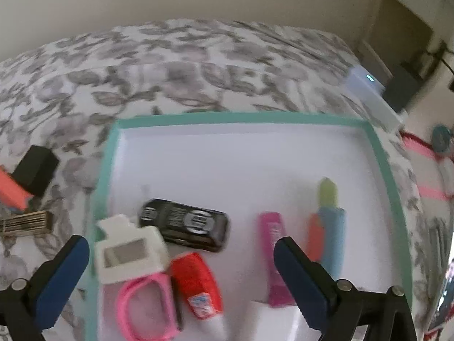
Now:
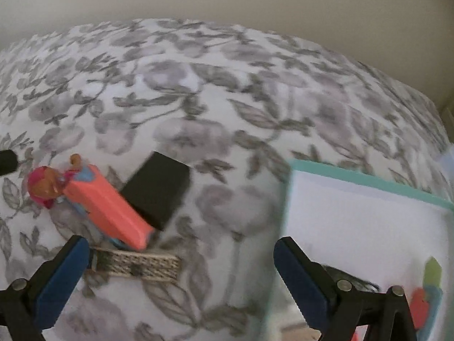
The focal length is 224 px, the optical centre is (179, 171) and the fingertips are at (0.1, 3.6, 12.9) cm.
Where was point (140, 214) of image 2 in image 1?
[23, 187]
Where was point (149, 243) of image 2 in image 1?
[33, 207]
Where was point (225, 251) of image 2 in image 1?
[80, 202]
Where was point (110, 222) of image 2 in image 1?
[5, 196]
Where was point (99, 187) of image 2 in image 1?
out of view
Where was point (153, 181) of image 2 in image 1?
[29, 164]
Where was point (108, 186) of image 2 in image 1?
[0, 171]
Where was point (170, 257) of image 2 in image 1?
[41, 211]
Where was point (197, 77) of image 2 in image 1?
[71, 83]
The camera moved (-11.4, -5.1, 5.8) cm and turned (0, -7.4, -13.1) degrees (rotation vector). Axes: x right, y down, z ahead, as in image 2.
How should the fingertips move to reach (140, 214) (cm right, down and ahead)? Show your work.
In image 1: (23, 187)
Lens distortion: too large to triangulate
Depth: about 16.1 cm
Right of the camera = (x - centre x) * depth / focal length = (140 - 179) * 16.1 / 224 = -2.8 cm
Down from the camera = (y - centre y) * depth / focal length = (214 - 171) * 16.1 / 224 = 3.1 cm
From the fingertips = (right, down, depth) - fingertips = (-2.8, 3.1, 16.1) - (0.1, 3.6, 12.9) = (-2.9, -0.5, 3.2) cm
Between the fingers? no
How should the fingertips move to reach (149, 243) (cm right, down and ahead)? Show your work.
In image 1: (33, 207)
Lens distortion: too large to triangulate
Depth: about 17.4 cm
Right of the camera: about -2.5 cm
Down from the camera: about 5.8 cm
From the fingertips = (right, down, depth) - fingertips = (-2.5, 5.8, 17.4) - (0.1, 3.6, 12.9) = (-2.6, 2.2, 4.5) cm
Between the fingers? no
